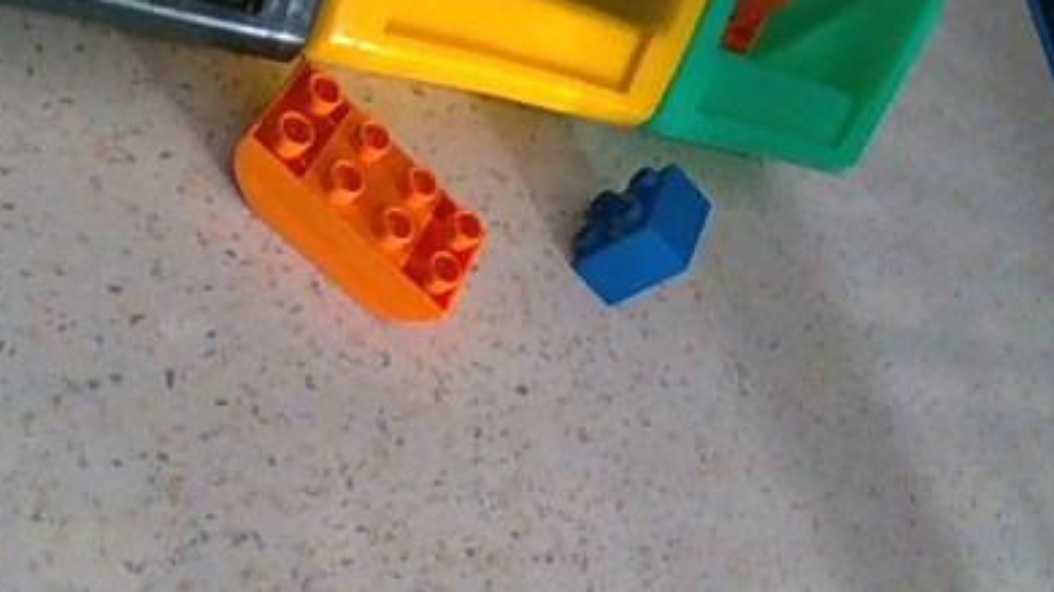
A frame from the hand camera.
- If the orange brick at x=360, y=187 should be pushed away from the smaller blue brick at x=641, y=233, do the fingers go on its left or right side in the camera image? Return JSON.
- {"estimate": "right"}
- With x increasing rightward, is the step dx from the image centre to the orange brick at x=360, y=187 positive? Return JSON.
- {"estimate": "no"}
